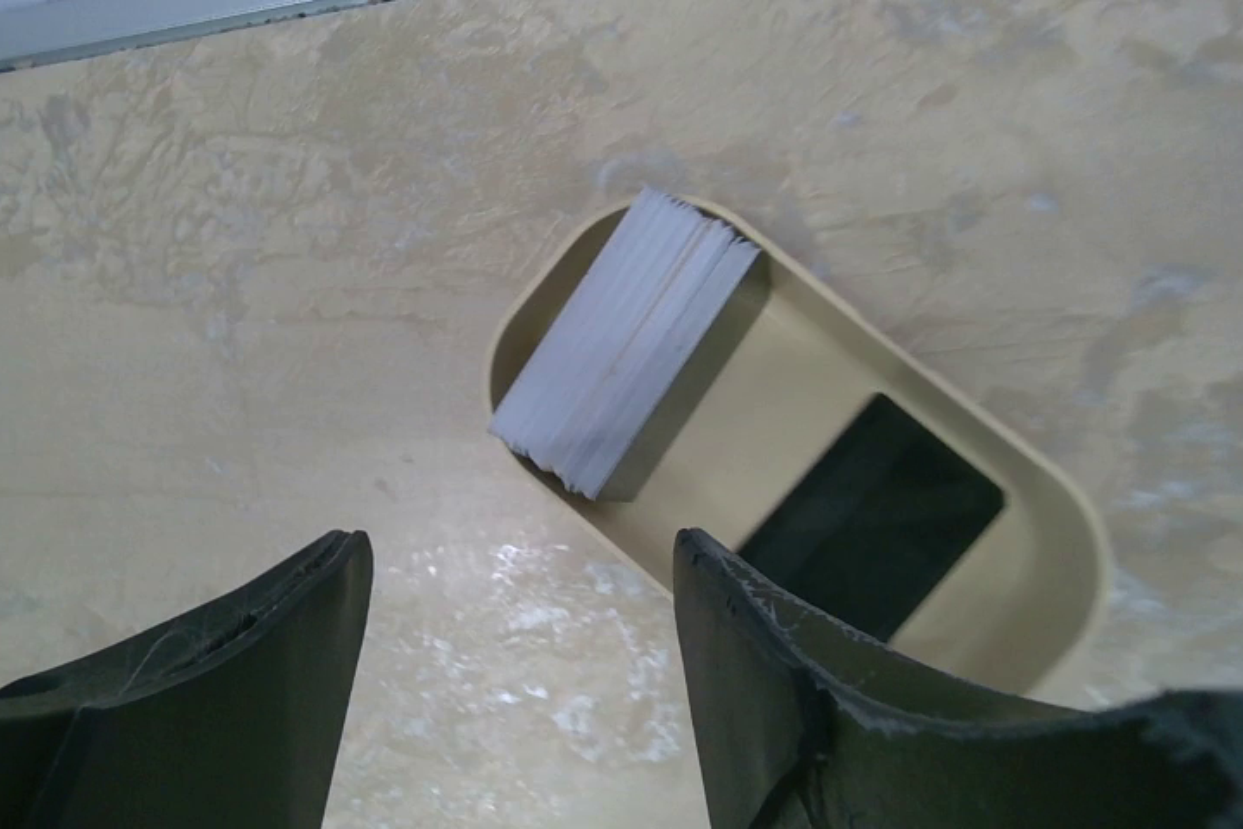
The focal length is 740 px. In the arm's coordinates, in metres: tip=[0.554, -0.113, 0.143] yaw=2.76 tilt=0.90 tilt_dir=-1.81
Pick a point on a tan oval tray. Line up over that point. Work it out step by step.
Tan oval tray: at (788, 367)
Where the gripper would land: (588, 511)
Error right in the picture ≈ 0.068 m
Error up in the picture ≈ 0.050 m
Picture right, in the arm's axes = (cos(yaw), sin(yaw)) = (cos(2.76), sin(2.76)) = (-0.928, 0.372)
Picture up, in the arm's axes = (-sin(yaw), cos(yaw)) = (-0.372, -0.928)
Move = error right × picture right + error up × picture up = 0.068 × (-0.928, 0.372) + 0.050 × (-0.372, -0.928) = (-0.082, -0.021) m
Target = tip + move = (0.554, -0.113) + (-0.082, -0.021) = (0.472, -0.134) m
Distance to move = √((-0.082)² + (-0.021)²) = 0.085 m
Lined up before the move (within 0.02 m)? 0.085 ≥ 0.02, so no
